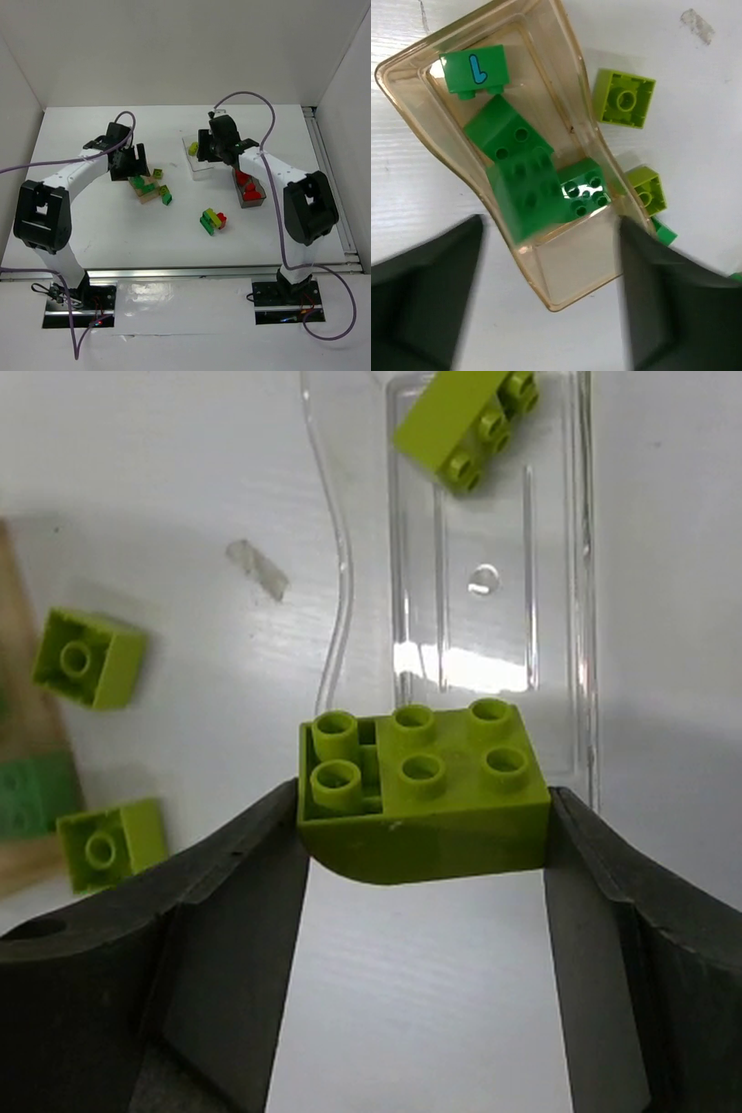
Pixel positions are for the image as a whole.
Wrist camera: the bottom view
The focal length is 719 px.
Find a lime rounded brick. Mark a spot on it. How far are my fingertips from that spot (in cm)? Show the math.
Where the fingertips would meet: pixel (425, 802), depth ≈ 14.9 cm
Lime rounded brick: pixel (423, 798), depth ≈ 13.2 cm
Ahead = object depth − fingertip depth = 13.2 − 14.9 = -1.7 cm
Right of the fingertips ≈ 0.0 cm
Down from the fingertips ≈ -0.3 cm
Straight-line distance = √(ahead² + right² + down²) = √((-1.7)² + 0.0² + (-0.3)²) = 1.7 cm
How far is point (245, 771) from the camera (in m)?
0.282
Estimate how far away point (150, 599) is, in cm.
28.7
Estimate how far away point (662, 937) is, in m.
0.072
